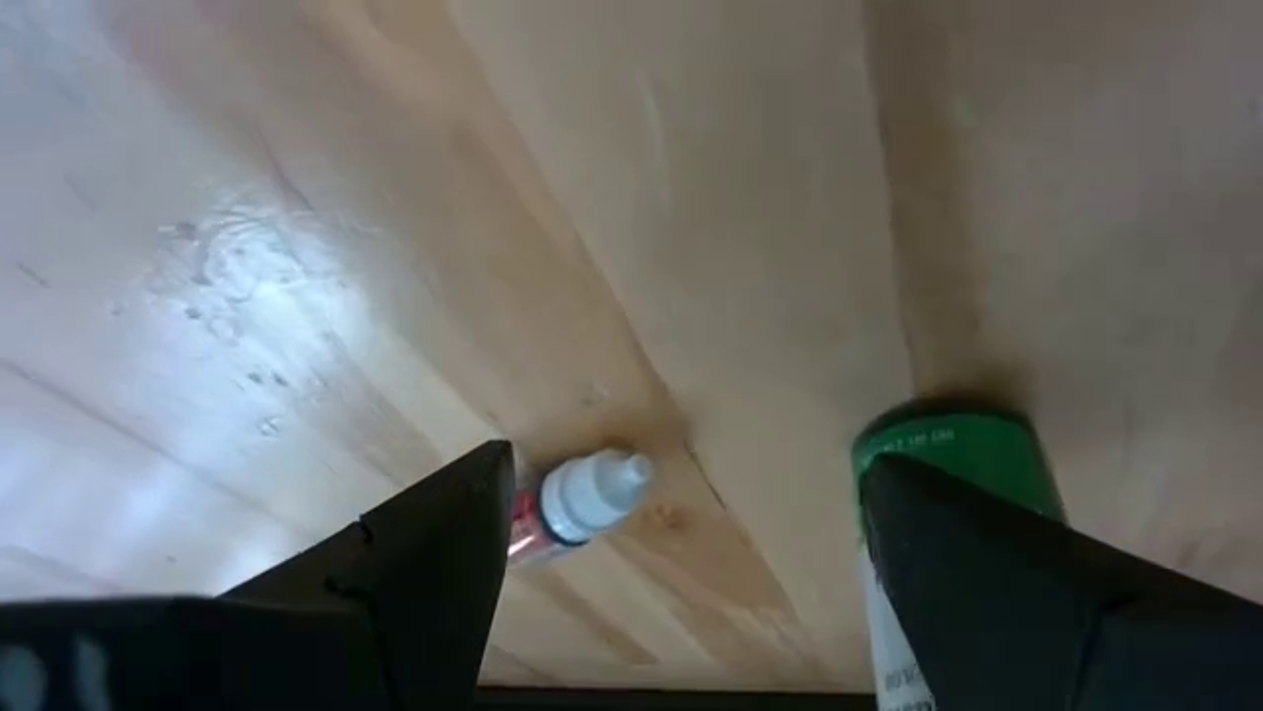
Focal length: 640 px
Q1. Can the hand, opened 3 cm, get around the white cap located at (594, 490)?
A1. yes

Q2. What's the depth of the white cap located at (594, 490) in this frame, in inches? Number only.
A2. 5.1

